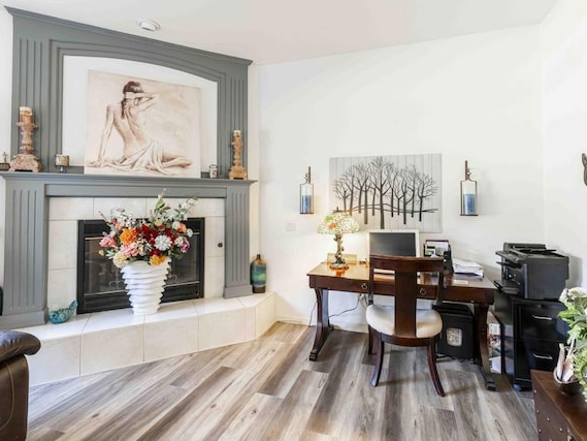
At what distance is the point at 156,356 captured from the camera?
7.76 feet

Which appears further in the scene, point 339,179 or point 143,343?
point 339,179

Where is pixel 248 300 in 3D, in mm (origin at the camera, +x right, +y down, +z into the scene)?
(-474, 821, 2933)

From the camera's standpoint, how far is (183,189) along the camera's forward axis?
9.17 ft

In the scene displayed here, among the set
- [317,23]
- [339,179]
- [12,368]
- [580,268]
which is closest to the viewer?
[12,368]

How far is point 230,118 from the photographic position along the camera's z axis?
3.08 meters

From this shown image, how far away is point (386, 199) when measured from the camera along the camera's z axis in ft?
9.35

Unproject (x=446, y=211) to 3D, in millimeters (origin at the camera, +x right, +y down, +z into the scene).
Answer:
(1425, -87, 2720)

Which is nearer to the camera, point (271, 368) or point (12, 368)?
point (12, 368)

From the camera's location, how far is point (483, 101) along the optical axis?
264 cm

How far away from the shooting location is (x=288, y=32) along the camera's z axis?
262cm

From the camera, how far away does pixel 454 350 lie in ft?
7.87

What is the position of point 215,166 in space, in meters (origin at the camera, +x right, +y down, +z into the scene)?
(-0.82, -0.55, 2.93)

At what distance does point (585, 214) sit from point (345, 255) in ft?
5.84

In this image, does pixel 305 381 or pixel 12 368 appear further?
pixel 305 381

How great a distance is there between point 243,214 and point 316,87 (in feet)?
5.19

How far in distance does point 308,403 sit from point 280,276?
1.47m

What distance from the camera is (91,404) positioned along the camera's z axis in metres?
1.81

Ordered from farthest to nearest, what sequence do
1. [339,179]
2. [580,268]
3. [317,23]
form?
[339,179] > [317,23] > [580,268]

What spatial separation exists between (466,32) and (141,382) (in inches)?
157

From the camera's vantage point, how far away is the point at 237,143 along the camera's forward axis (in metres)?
3.00

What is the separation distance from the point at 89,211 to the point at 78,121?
800 mm

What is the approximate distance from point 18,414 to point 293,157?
9.15ft
